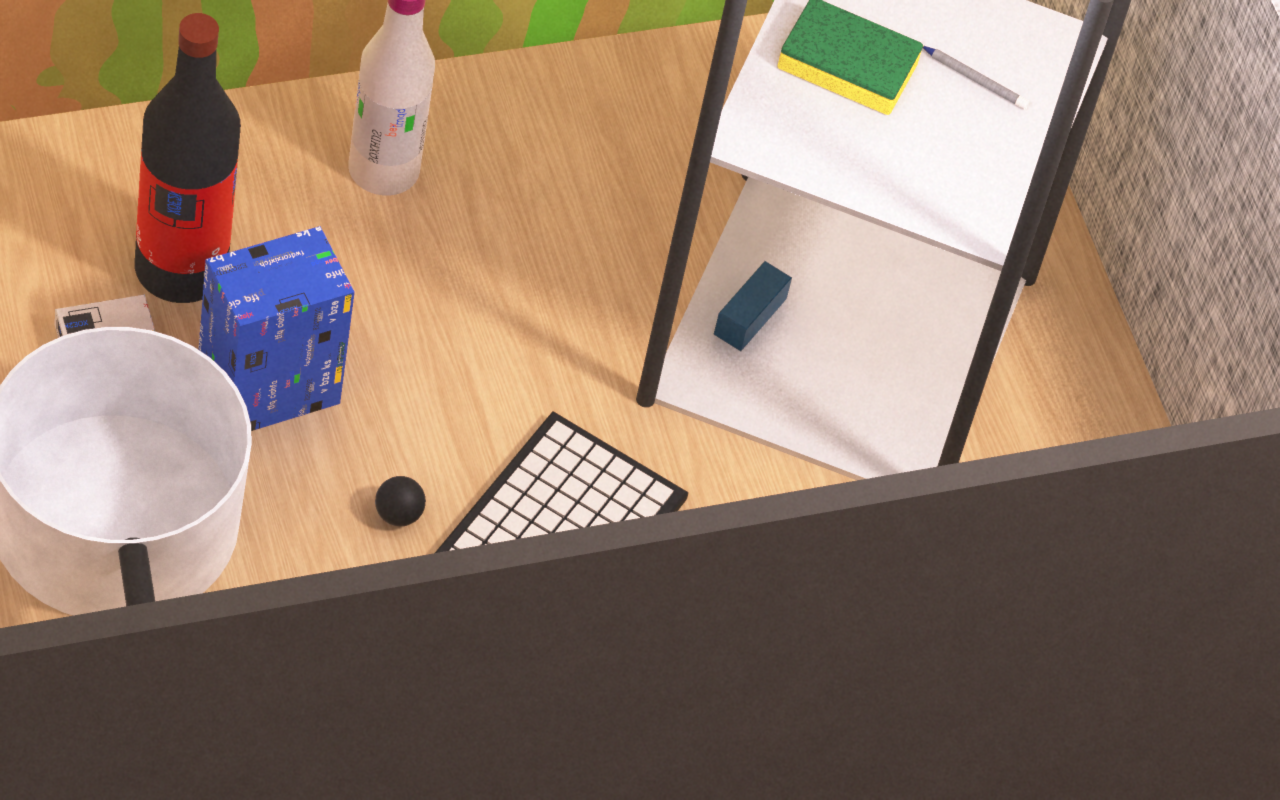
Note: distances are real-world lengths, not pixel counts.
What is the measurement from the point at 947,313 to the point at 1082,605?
0.60m

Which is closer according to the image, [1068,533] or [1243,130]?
[1068,533]

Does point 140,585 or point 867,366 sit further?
point 867,366

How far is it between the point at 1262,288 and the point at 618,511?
0.53m

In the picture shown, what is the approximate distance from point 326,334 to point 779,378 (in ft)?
1.28

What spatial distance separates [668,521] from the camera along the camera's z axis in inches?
111.91

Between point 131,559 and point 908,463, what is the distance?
661 mm

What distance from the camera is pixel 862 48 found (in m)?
3.33

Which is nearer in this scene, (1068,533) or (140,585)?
(1068,533)

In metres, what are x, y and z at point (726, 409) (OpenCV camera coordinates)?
(0.070, 0.008, 3.542)

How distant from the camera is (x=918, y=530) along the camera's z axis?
9.573ft

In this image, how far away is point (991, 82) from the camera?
3.35m

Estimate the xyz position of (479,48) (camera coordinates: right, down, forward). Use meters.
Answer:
(-0.150, -0.328, 4.083)

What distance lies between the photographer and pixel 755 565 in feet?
9.49

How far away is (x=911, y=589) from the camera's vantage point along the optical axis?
9.782 feet

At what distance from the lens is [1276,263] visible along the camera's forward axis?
10.979ft

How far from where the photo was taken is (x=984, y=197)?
10.812 ft

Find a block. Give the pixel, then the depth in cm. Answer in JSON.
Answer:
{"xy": [752, 306], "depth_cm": 356.6}

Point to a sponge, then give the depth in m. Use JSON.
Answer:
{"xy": [850, 55], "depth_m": 3.326}
